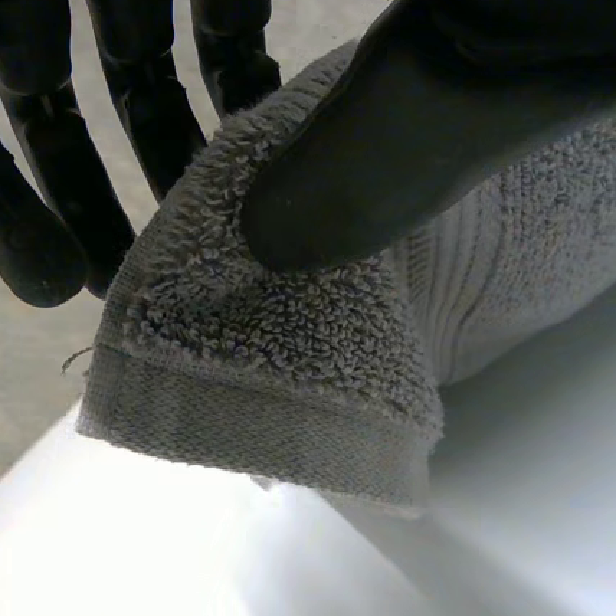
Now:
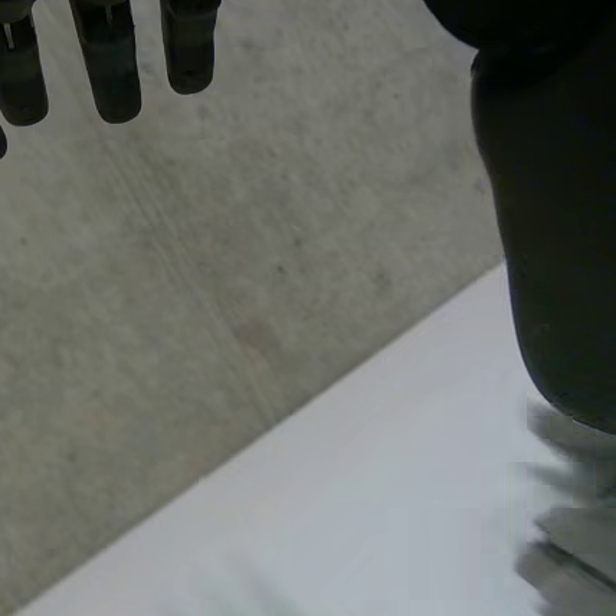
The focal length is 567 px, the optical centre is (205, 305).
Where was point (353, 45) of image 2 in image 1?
out of view
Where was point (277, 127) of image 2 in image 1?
out of view
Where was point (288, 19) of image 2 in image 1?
out of view
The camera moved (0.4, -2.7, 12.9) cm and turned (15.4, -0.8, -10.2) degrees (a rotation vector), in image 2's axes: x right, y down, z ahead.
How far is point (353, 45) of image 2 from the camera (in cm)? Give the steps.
In image 1: out of view, so can't triangulate
Depth ~ 70.8 cm
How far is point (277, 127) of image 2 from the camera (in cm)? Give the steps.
In image 1: out of view, so can't triangulate
Depth ~ 67.1 cm
